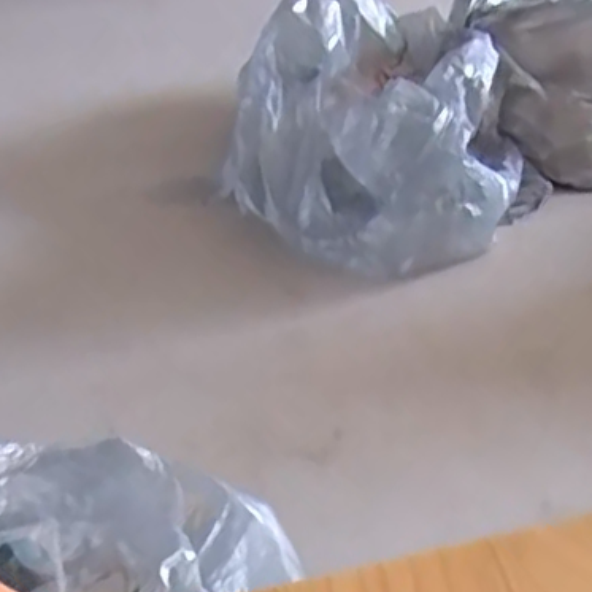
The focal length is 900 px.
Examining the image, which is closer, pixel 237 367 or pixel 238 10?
pixel 237 367

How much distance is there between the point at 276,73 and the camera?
1468 millimetres

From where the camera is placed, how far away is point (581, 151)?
139.2 centimetres

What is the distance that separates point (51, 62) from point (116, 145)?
29.61 inches

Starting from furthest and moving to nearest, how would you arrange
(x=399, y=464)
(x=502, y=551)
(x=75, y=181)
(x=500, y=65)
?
(x=75, y=181), (x=500, y=65), (x=399, y=464), (x=502, y=551)

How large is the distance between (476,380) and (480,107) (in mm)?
461

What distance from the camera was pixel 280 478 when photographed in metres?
1.034

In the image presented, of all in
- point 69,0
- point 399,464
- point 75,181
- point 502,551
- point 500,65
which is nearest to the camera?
point 502,551

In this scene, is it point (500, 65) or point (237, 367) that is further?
point (500, 65)

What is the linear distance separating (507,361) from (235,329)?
0.374 meters

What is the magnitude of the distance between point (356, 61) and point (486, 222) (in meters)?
0.407

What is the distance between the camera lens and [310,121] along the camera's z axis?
1.389 meters

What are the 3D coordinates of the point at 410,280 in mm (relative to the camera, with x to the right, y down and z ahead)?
(164, -23, 1287)

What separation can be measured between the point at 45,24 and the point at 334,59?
117.1cm

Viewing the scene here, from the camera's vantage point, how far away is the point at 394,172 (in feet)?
4.046

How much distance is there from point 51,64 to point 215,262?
1099 millimetres

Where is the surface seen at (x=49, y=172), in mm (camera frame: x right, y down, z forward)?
(-465, -233, 1745)

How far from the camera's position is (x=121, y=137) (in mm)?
1652

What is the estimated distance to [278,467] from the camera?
1046 mm

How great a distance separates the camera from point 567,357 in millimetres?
1131

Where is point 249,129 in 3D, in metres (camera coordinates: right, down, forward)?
(-0.072, -0.261, 1.439)

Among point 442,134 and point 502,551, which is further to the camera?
point 442,134

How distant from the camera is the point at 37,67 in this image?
2281 millimetres
